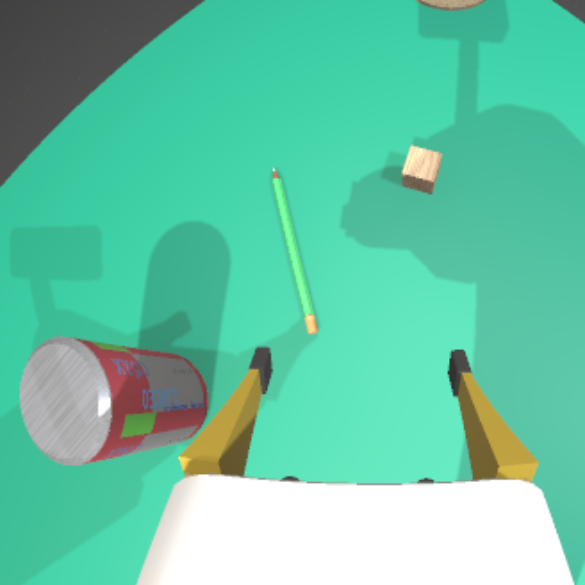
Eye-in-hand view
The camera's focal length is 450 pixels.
- gripper lateral delta to the can: 0.117 m left
- gripper lateral delta to the cube: 0.040 m right
- gripper lateral delta to the pencil: 0.046 m left
- gripper lateral delta to the surface at (x=584, y=113): 0.179 m right
- gripper lateral delta to the surface at (x=411, y=373): 0.032 m right
- the cube ahead of fingertips along the gripper's axis: 0.150 m
